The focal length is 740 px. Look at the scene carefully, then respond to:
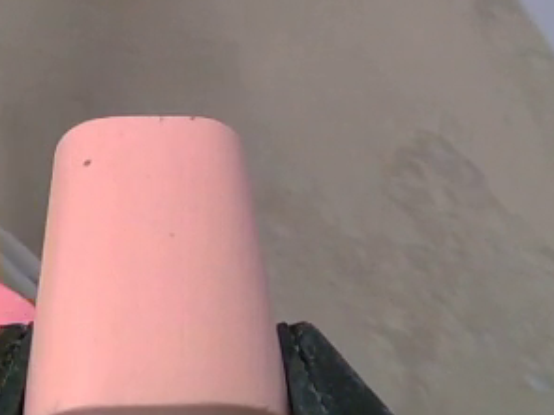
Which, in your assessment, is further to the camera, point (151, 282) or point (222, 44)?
point (222, 44)

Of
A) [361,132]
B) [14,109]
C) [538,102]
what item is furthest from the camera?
[538,102]

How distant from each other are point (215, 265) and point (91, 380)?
1.8cm

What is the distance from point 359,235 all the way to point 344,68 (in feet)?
0.461

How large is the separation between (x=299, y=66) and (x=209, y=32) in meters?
0.069

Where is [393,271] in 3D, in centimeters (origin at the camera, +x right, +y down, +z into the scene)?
(6.8, 3.7, 46.8)

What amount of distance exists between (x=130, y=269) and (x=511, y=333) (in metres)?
0.435

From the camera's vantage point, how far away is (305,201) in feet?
1.536

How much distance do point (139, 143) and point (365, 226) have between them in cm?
39.4

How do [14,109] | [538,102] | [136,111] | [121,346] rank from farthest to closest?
[538,102], [136,111], [14,109], [121,346]

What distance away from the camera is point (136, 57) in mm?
476

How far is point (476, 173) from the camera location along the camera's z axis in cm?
54.0

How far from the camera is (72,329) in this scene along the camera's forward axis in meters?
0.071

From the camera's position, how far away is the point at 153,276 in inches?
3.00

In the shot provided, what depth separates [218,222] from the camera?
8.4 cm

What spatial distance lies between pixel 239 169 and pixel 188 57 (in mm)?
416

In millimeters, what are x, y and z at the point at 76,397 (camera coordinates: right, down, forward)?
(-18, 17, 67)

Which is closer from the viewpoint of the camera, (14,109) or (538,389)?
(14,109)

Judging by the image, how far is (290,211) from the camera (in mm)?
460

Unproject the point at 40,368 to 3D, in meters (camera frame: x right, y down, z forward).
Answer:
(-0.023, 0.016, 0.071)

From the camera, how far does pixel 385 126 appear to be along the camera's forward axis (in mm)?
531

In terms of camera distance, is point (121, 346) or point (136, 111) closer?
point (121, 346)

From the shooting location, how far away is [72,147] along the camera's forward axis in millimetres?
90
